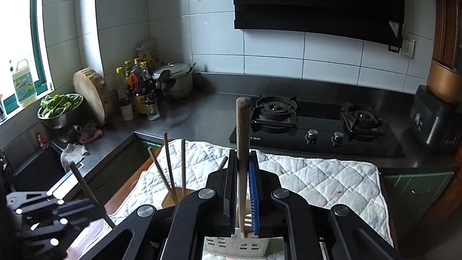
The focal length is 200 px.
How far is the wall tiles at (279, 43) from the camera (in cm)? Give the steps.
Actual size ~ 32.7 cm
Endpoints: (244, 41), (304, 46)
Apparent size = sqrt((304 - 244)**2 + (46 - 41)**2) = 60 px
Distance = focal length * actual size / apparent size = 200 * 32.7 / 60 = 109.0 cm
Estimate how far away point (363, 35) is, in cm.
78.3
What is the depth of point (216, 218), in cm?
7.3
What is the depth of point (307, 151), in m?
0.677
